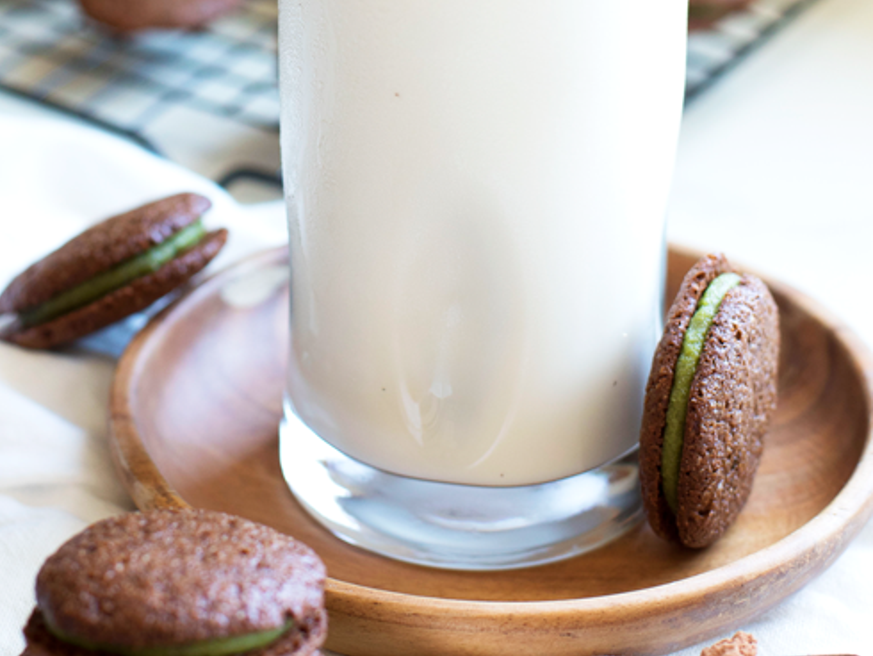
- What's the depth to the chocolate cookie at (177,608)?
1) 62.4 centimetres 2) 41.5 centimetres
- 2
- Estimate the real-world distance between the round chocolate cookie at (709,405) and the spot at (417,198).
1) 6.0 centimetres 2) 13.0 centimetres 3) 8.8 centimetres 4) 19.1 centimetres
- 1
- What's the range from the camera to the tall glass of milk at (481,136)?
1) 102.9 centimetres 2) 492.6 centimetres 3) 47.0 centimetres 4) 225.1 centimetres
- 3
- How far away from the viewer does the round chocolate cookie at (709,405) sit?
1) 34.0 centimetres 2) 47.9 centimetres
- 2
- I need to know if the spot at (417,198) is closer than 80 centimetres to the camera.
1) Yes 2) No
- 1
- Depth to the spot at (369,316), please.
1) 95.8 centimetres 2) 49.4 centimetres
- 2
